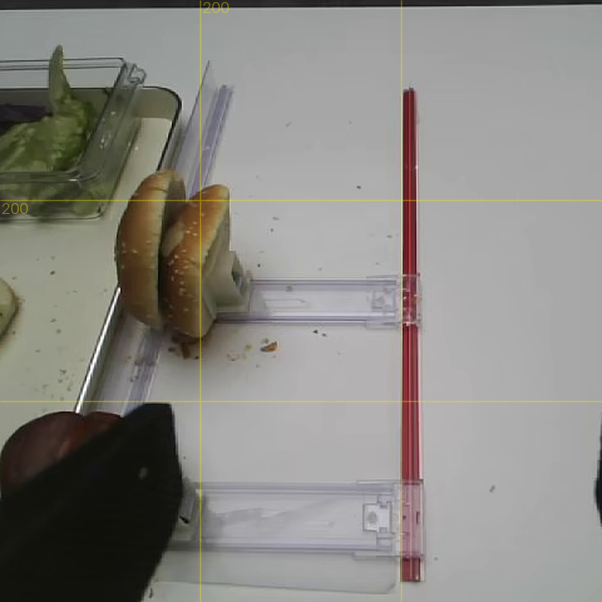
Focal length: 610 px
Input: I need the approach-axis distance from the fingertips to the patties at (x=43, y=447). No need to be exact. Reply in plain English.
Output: About 0.13 m along the axis.
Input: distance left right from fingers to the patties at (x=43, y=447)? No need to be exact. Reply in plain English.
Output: Approximately 0.16 m to the left.
